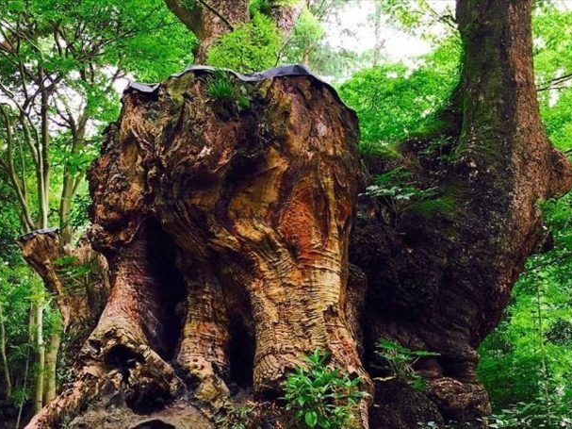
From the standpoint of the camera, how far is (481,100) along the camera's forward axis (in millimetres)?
4889

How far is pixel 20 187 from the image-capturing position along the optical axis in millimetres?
10679

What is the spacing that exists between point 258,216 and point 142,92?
1.20 m

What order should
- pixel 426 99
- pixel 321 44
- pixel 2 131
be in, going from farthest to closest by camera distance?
pixel 321 44
pixel 2 131
pixel 426 99

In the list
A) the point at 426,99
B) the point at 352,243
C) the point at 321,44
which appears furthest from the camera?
the point at 321,44

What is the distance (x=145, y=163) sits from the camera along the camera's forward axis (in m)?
3.73

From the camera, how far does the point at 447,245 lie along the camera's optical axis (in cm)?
431

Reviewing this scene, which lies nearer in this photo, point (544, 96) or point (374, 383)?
point (374, 383)

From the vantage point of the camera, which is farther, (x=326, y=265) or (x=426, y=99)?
(x=426, y=99)

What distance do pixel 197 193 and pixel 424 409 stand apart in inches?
80.6

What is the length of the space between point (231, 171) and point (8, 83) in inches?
370

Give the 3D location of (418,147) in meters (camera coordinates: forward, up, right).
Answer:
(5.17, 0.61, 1.21)

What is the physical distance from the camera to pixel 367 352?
414 cm

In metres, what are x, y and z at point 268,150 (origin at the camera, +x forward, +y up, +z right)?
(3.45, 0.39, -0.11)

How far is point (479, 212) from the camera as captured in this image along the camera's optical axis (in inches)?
173

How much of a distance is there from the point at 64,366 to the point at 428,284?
3241 mm

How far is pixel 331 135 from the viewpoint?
3598mm

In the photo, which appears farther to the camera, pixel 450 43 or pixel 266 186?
pixel 450 43

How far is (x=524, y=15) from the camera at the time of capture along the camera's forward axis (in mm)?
5117

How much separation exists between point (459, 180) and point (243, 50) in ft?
7.37

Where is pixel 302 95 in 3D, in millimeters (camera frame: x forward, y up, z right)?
(3591, 756, 102)

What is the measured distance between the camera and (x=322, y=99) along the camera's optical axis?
366 centimetres

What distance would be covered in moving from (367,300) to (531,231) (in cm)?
147
